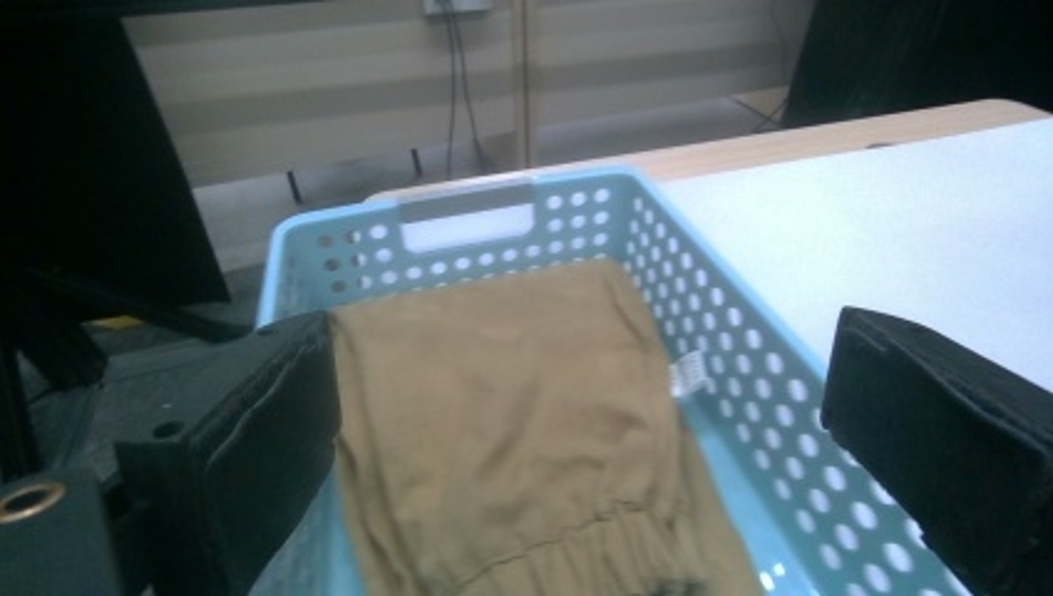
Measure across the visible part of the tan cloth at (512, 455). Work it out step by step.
Physical size ~ 15.5 cm
Opposite edges: (340, 486), (678, 426)
Size in the image = sqrt((678 - 340)**2 + (486 - 426)**2) = 343 px
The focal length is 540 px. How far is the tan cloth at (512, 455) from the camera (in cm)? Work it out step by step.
Depth = focal length * physical size / size in the image = 540 * 15.5 / 343 = 24.4 cm
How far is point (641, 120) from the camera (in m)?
2.043
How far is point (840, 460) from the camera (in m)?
0.196
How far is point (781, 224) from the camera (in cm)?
42.9
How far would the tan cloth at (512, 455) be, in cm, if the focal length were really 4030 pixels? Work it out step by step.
Depth = focal length * physical size / size in the image = 4030 * 15.5 / 343 = 182.1 cm
